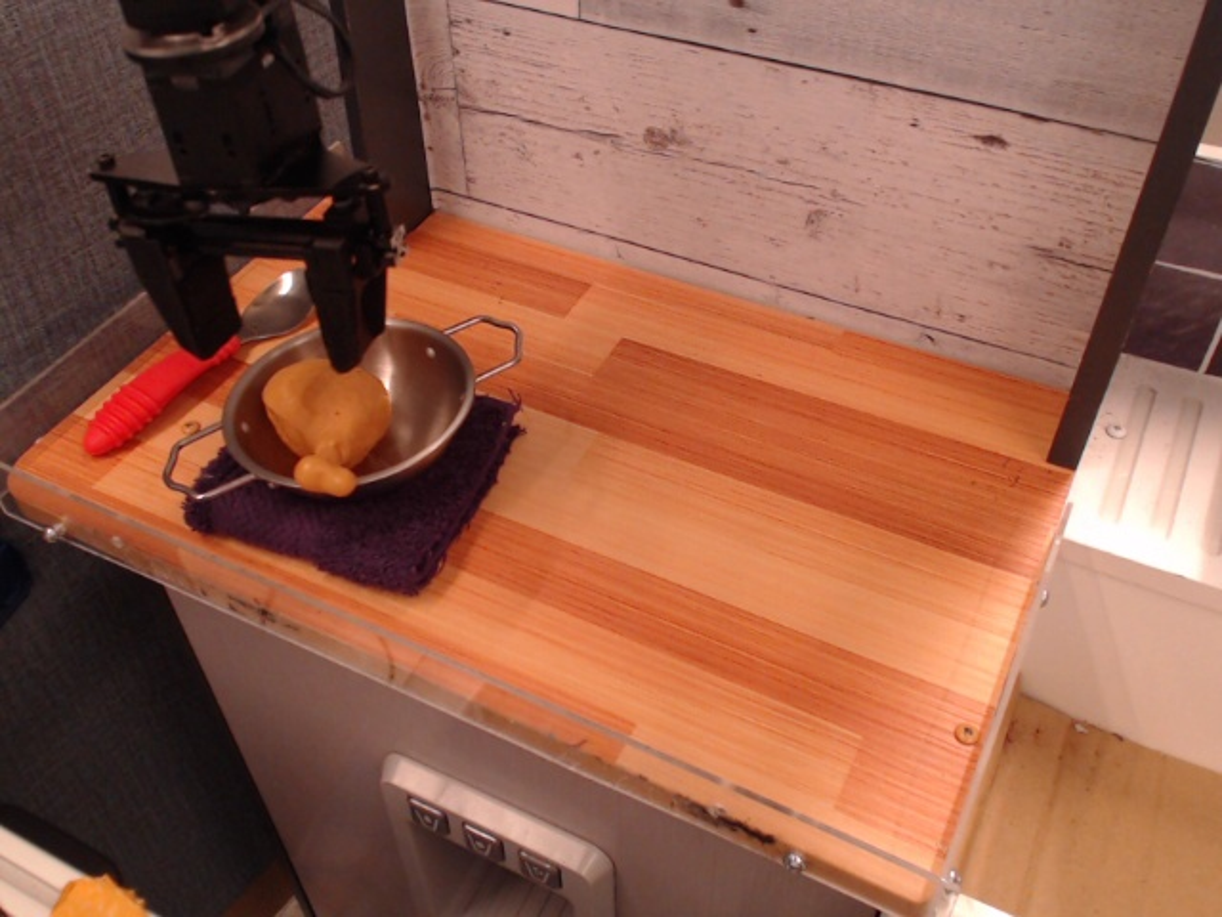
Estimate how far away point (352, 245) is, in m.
0.357
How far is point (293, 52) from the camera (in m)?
0.359
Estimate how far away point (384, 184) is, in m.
0.348
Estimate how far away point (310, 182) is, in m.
0.351
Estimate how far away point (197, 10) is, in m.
0.318
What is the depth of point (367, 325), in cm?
39.3
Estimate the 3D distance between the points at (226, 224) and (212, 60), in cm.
6.4
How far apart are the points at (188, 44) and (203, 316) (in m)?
0.103
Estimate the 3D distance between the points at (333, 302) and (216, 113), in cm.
6.5
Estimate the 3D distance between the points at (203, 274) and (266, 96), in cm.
7.4
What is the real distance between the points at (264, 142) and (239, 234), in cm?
3.4
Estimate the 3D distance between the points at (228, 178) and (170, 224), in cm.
3.9
